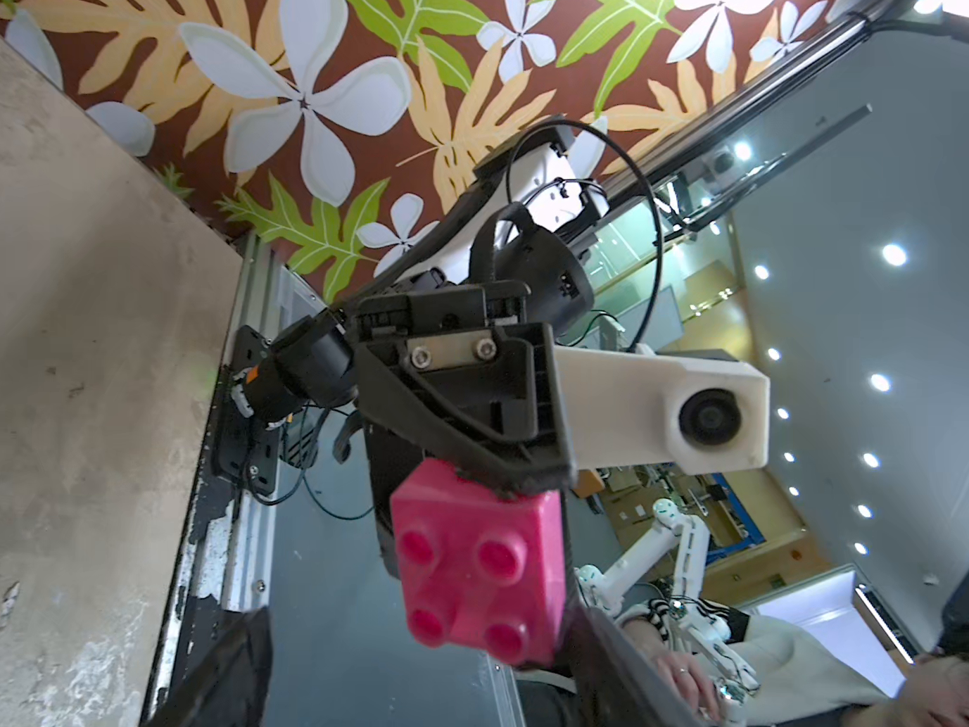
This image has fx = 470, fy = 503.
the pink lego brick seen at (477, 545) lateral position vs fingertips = right by 0.9 centimetres
